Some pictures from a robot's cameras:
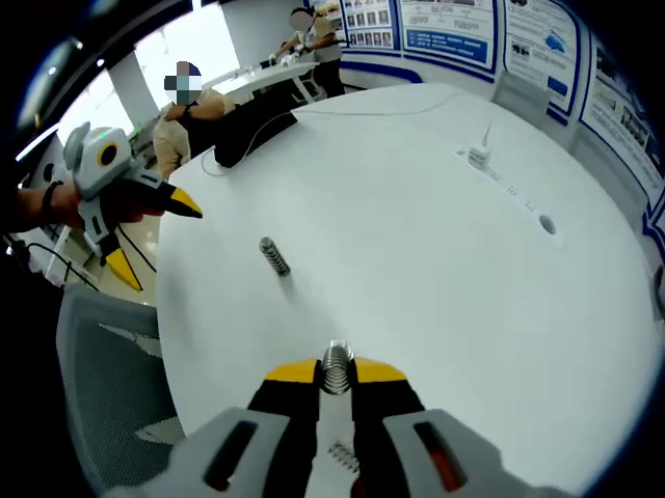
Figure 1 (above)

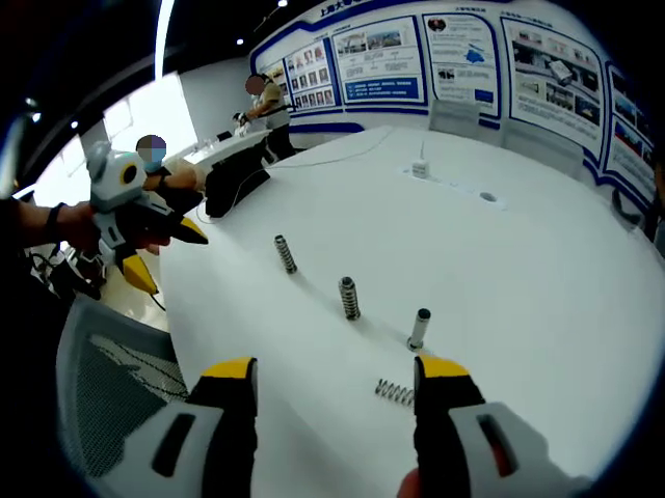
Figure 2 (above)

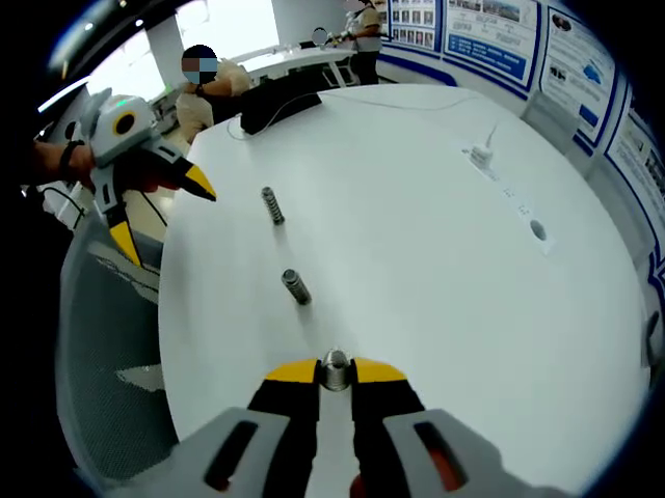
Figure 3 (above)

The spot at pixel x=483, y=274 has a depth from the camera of 22.3 cm.
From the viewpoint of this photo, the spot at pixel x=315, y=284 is 23.5 cm away.
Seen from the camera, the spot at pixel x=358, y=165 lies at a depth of 33.4 cm.
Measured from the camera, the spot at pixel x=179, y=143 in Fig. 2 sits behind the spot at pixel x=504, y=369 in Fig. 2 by 263.0 cm.
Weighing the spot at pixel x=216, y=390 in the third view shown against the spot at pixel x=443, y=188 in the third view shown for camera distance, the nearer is the spot at pixel x=216, y=390 in the third view shown.
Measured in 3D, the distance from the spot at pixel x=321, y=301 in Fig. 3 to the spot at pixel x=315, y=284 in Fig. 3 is 2.0 cm.
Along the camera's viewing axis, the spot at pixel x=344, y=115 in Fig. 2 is 249.3 cm out.
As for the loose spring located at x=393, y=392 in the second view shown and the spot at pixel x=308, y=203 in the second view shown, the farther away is the spot at pixel x=308, y=203 in the second view shown.
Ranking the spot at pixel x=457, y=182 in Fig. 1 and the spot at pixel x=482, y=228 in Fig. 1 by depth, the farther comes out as the spot at pixel x=457, y=182 in Fig. 1.
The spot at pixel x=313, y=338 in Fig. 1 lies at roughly 20.4 cm from the camera.
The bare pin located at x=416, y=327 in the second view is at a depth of 16.6 cm.
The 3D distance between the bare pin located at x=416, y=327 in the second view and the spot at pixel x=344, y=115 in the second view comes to 303.7 cm.
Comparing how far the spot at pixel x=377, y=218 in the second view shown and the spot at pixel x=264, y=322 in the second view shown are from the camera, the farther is the spot at pixel x=377, y=218 in the second view shown.
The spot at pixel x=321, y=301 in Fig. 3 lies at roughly 22.5 cm from the camera.
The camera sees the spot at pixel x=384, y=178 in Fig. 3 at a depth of 31.4 cm.
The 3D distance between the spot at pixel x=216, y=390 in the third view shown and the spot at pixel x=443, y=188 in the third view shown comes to 40.2 cm.
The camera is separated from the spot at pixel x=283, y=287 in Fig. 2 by 28.2 cm.
